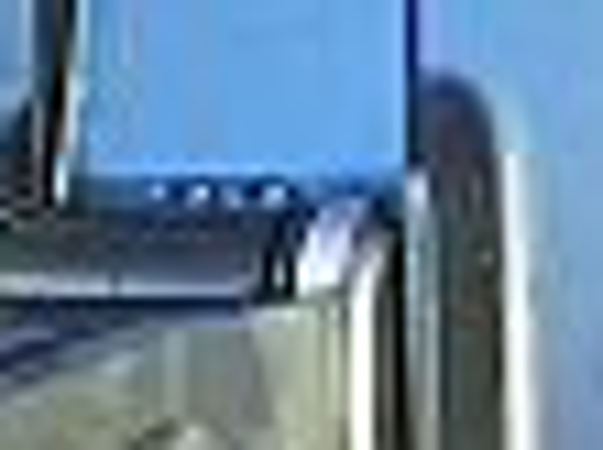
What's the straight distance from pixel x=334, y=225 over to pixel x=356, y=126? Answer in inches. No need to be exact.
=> Around 4 inches, point to point.
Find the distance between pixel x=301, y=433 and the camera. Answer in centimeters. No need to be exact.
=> Its depth is about 32 centimeters.
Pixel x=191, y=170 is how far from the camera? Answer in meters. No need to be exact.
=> Around 0.46 meters.
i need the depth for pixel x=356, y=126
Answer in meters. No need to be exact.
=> It's 0.44 meters away.
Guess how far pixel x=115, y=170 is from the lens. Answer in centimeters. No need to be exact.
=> It's 47 centimeters away.
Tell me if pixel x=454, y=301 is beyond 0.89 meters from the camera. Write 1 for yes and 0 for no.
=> 0
